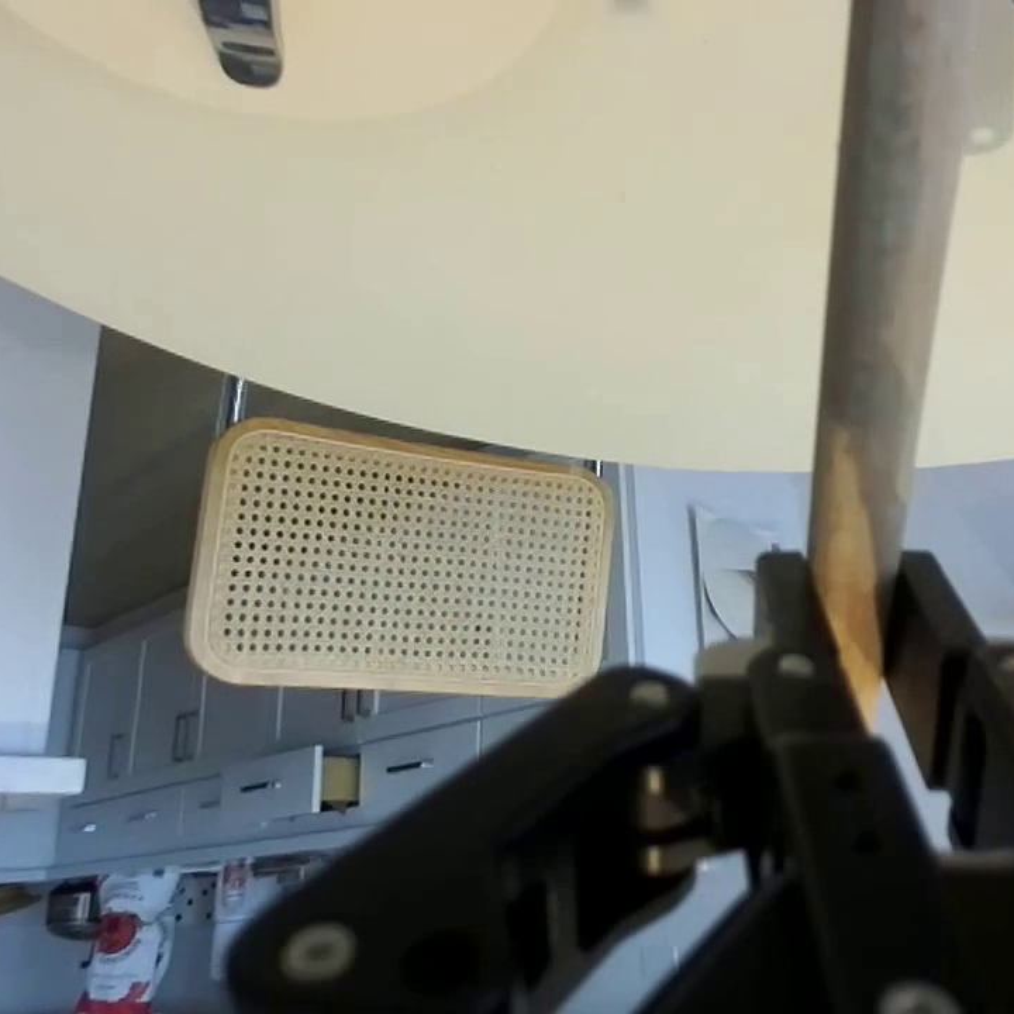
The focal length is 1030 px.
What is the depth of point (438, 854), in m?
0.094
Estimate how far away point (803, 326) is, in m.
0.608
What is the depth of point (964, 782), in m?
0.130
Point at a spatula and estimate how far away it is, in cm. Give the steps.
Pixel: (890, 254)
Endpoints: (823, 354), (929, 364)
Span in pixels = sqrt((929 - 823)^2 + (364 - 354)^2) = 106 px
Real span ≈ 1.4 cm
Distance = focal length * real span / span in pixels = 1030 * 1.4 / 106 = 13.6 cm
